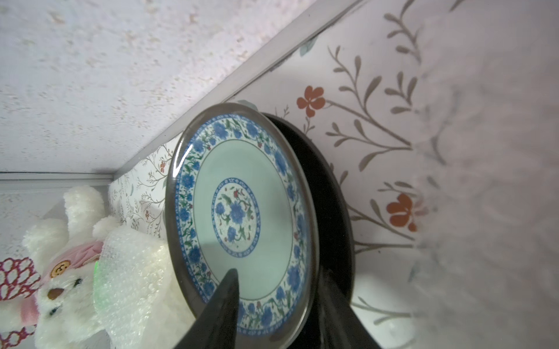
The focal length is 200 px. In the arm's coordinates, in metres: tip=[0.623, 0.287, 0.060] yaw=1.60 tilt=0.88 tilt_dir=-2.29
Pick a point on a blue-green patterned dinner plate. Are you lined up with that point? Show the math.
Blue-green patterned dinner plate: pixel (241, 221)
Going straight down, the gripper lands at: (298, 272)
Offset right in the image ~ -0.051 m
Offset up in the image ~ 0.021 m
Image right, in the arm's axes = (cos(yaw), sin(yaw)) = (cos(1.60), sin(1.60)) = (-0.029, 1.000)
Image up, in the arm's axes = (-sin(yaw), cos(yaw)) = (-1.000, -0.029)
Move = offset right * image right + offset up * image up = -0.051 * (-0.029, 1.000) + 0.021 * (-1.000, -0.029) = (-0.020, -0.052) m
New position = tip + move = (0.623, 0.287) + (-0.020, -0.052) = (0.603, 0.235) m
Length of the move = sqrt((-0.020)**2 + (-0.052)**2) = 0.056 m
Lined up (within 0.02 m)? 0.056 >= 0.02, so no
